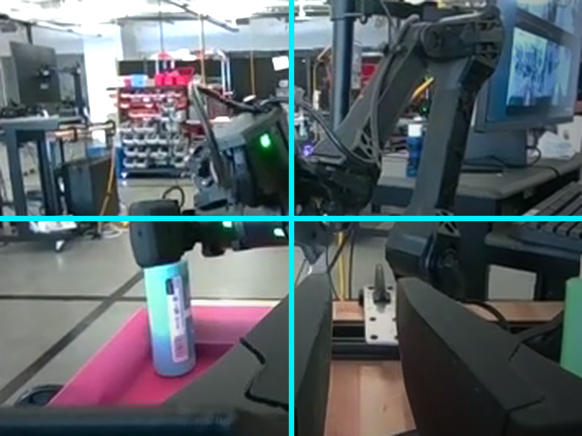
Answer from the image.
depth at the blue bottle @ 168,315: 60.5 cm
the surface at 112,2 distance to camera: 519.1 cm
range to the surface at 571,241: 79.9 cm
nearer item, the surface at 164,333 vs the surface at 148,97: the surface at 164,333
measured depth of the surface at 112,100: 541.9 cm
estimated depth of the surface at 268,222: 49.7 cm
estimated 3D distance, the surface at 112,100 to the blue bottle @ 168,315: 525.5 cm
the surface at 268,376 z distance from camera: 6.6 cm
